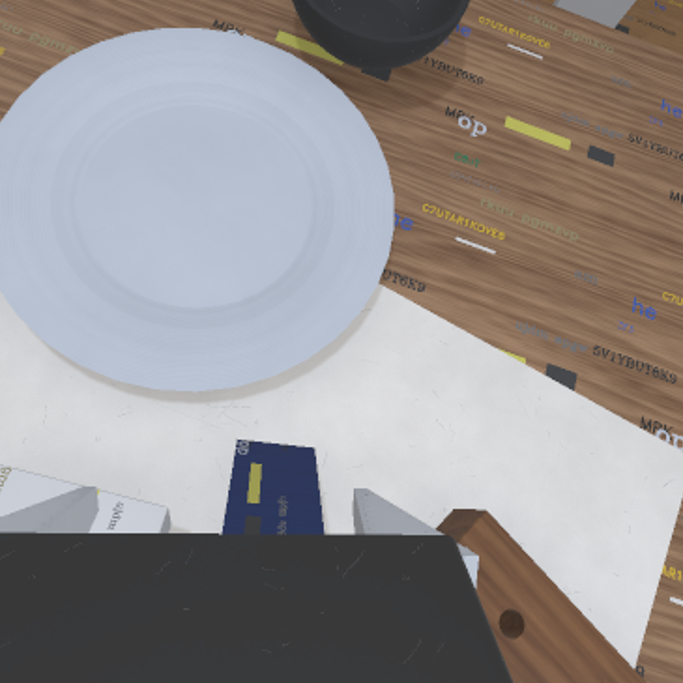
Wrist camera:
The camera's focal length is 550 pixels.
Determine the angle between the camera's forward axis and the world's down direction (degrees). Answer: 19
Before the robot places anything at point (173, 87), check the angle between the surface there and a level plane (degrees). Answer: 18
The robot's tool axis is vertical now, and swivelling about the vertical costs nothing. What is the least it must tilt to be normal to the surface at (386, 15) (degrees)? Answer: 0
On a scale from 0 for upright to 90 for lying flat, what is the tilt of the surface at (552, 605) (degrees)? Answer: 90
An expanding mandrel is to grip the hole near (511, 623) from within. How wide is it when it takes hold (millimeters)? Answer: 13
